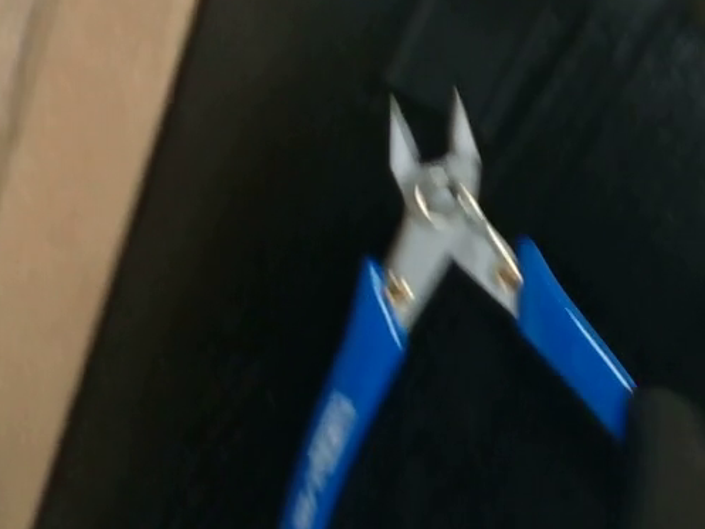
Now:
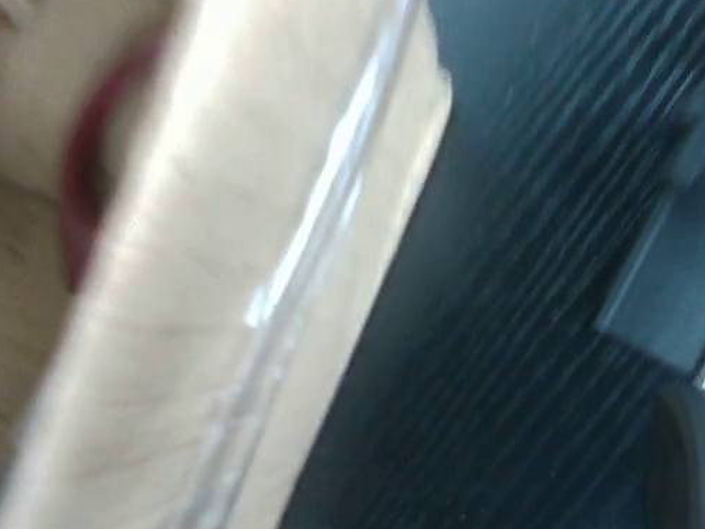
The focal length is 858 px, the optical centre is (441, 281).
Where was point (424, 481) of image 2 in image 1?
[239, 262]
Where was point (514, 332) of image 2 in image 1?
[317, 107]
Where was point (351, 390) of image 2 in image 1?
[155, 176]
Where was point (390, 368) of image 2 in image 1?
[194, 150]
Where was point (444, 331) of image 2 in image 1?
[246, 109]
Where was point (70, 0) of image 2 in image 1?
out of view
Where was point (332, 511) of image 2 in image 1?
[148, 298]
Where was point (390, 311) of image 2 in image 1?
[188, 91]
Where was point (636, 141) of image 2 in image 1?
out of view
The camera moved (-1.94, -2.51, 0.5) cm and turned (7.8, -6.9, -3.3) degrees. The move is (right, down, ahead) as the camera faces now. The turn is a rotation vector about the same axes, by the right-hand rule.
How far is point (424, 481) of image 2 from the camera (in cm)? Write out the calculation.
In image 1: (239, 262)
Lens distortion: small
Corrected for the turn = (239, 262) rotated by (-7.8, 6.9, 3.3) degrees = (343, 370)
Shift in y = 370 − 481 = -111 px
Pixels from centre = 370 − 281 = 89 px
Depth = (focal length × move down − pixels from centre × move ahead) ÷ shift = (858 × (-2.51) − 89 × 0.5) ÷ (-111) = (-2153.58 − 44.5) ÷ (-111) = -2198.08 ÷ (-111) = 19.8 cm
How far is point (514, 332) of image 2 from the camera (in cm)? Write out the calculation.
In image 1: (317, 107)
Lens distortion: small
Corrected for the turn = (317, 107) rotated by (-7.8, 6.9, 3.3) degrees = (429, 223)
Shift in y = 223 − 332 = -109 px
Pixels from centre = 223 − 281 = -58 px
Depth = (focal length × move down − pixels from centre × move ahead) ÷ shift = (858 × (-2.51) − (-58) × 0.5) ÷ (-109) = (-2153.58 − (-29)) ÷ (-109) = -2124.58 ÷ (-109) = 19.5 cm
